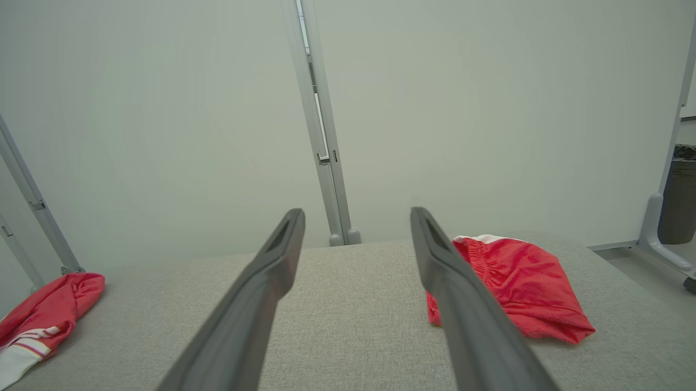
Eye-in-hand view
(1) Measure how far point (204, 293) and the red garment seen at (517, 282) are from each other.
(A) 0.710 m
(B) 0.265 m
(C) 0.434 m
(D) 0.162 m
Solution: C
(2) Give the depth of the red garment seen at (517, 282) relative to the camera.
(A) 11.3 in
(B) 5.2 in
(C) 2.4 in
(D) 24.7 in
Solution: A
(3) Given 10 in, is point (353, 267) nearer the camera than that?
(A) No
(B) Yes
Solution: A
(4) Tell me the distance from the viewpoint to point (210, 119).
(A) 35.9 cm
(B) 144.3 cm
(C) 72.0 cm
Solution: C
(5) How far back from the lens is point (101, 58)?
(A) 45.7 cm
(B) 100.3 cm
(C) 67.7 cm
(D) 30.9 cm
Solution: C
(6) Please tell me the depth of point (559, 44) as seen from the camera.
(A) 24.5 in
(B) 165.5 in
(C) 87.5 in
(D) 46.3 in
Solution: A
